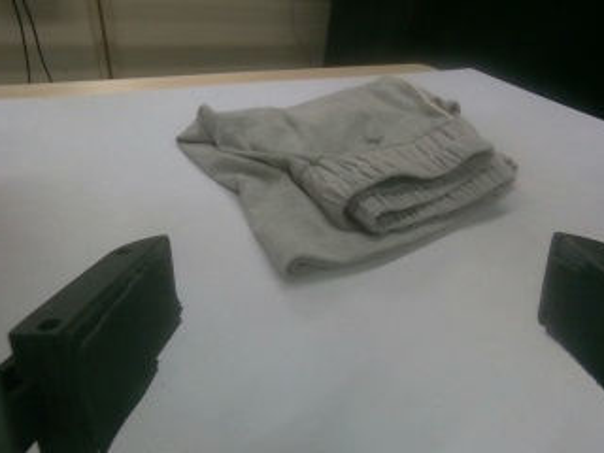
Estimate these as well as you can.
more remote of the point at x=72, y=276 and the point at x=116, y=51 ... the point at x=116, y=51
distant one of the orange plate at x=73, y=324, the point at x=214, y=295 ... can't see any orange plate
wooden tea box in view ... no
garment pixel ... x=352, y=174
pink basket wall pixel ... not in the image
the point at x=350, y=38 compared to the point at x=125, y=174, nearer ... the point at x=125, y=174
